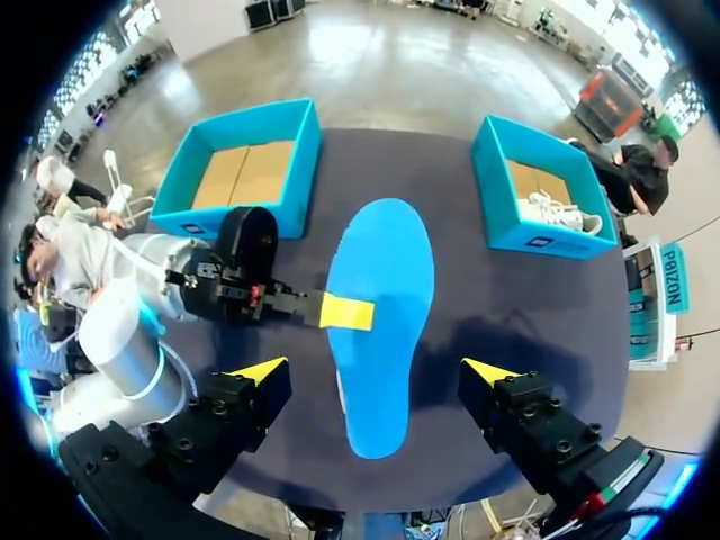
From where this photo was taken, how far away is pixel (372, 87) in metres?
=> 1.693 metres
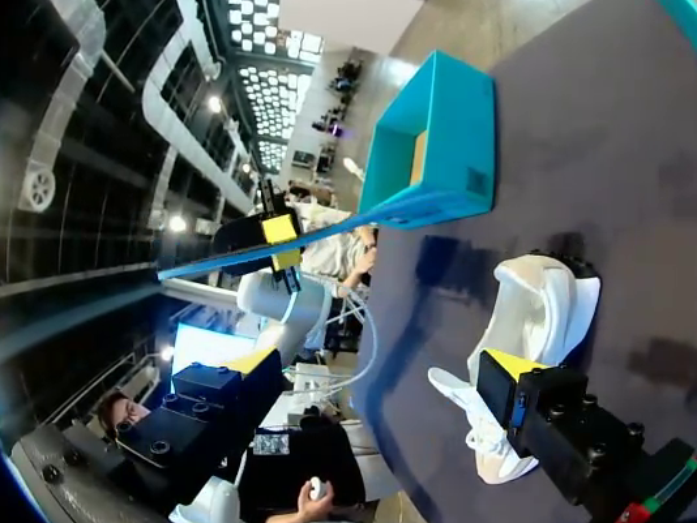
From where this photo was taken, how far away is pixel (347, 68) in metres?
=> 6.218 metres
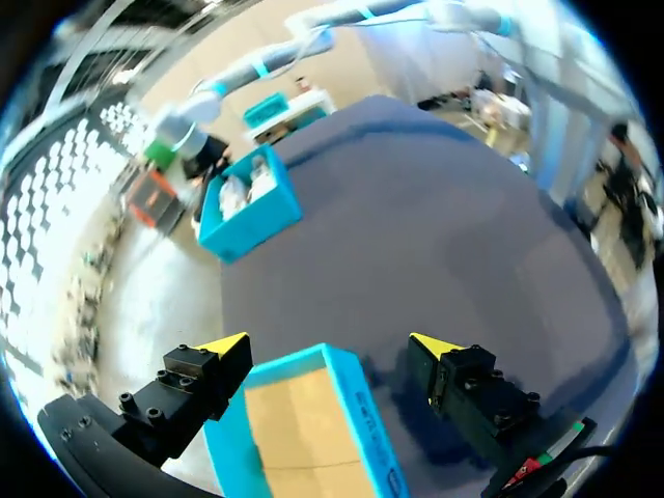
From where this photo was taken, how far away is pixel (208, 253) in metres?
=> 2.227 metres
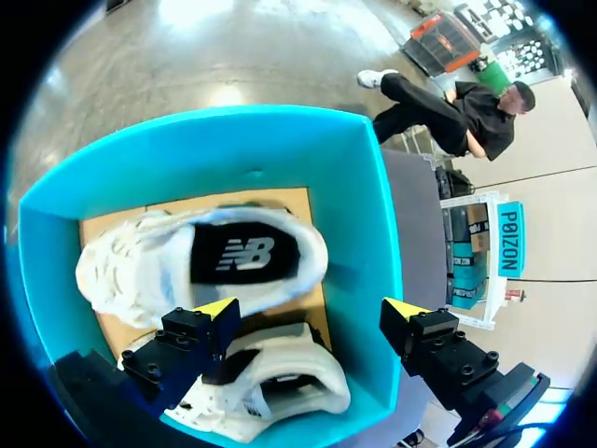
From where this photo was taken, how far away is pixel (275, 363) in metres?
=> 0.150 metres
